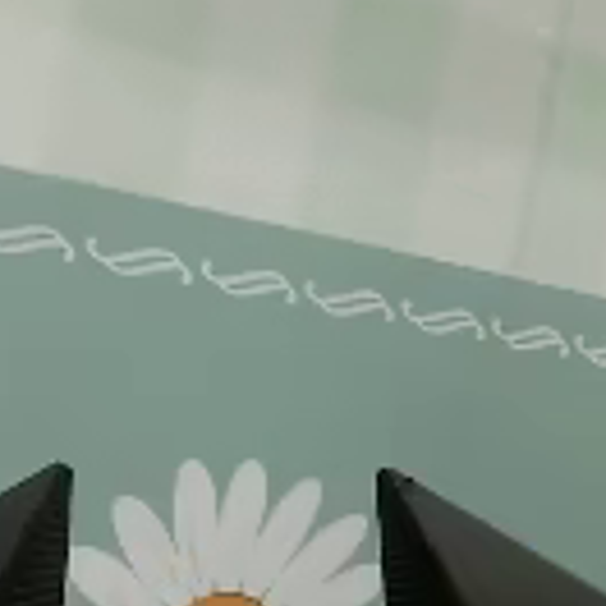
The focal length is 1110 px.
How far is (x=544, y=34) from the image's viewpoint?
1.198 ft

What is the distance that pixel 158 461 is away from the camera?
0.317 metres

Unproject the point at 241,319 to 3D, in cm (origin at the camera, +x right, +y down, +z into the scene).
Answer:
(-1.8, 0.5, 32.5)

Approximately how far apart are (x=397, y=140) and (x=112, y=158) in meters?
0.091

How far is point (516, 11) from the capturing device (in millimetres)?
360

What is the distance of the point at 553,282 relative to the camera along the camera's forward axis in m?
0.374

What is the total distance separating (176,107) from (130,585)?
0.453 feet

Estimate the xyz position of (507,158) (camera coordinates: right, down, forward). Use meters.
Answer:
(0.066, -0.047, 0.362)

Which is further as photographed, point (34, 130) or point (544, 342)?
point (544, 342)

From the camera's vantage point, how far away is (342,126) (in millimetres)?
336

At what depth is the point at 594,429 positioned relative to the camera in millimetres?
386

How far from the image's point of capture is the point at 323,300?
0.337m

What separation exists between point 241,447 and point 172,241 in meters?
0.065

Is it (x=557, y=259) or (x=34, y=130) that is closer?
(x=34, y=130)

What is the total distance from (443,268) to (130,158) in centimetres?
10.8

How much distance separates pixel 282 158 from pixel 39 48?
0.252 feet

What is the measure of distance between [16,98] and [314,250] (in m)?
0.098

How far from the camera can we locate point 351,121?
0.337 m

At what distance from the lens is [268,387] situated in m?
0.331

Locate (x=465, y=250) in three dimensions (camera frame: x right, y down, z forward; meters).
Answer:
(0.052, -0.017, 0.358)
